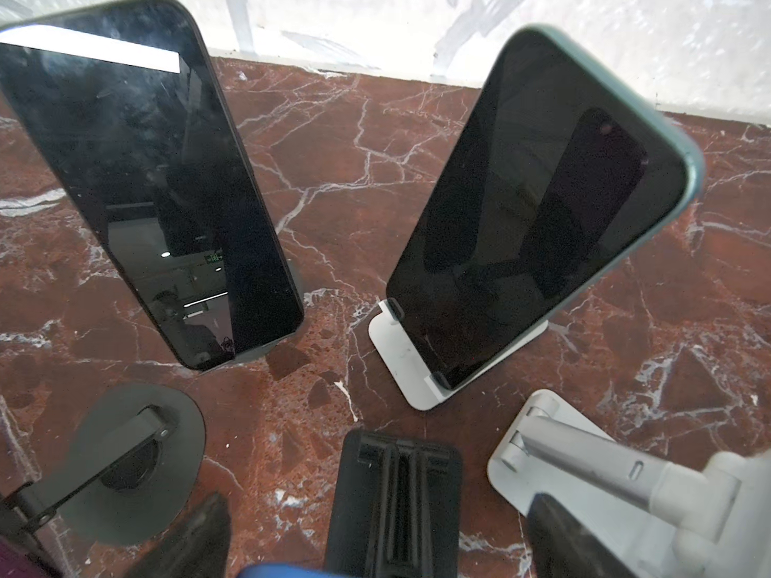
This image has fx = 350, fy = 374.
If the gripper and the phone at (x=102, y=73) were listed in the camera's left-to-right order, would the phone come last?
No.
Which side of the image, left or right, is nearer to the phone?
Left.
